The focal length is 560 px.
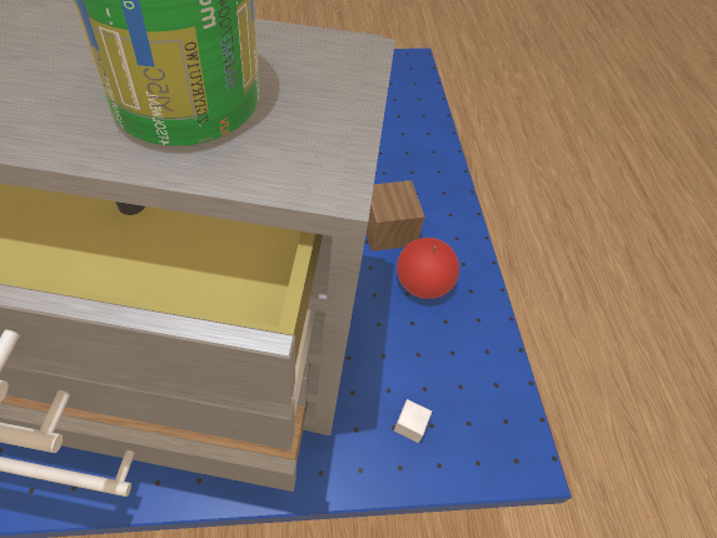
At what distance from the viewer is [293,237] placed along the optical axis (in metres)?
0.366

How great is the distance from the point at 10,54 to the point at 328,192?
0.739 feet

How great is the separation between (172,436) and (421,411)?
0.779 ft

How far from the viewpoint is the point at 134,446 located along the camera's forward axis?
473 millimetres

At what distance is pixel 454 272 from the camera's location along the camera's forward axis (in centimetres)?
62.9

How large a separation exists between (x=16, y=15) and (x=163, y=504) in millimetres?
427

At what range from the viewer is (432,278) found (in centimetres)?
61.8

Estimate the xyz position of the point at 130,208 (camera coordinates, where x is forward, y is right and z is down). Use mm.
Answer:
(358, -152, -40)

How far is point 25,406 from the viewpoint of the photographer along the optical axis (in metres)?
0.484

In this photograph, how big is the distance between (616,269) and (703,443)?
495 millimetres

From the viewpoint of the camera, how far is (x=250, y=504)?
1.731 ft

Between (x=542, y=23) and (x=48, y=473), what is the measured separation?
2.504 meters

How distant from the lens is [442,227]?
0.728 metres

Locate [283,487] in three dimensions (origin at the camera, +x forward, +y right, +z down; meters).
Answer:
(0.511, -0.068, 0.195)

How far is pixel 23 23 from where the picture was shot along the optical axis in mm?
341

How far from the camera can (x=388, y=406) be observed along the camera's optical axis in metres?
0.592

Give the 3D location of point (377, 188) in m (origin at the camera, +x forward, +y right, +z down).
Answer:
(0.677, 0.022, -0.099)
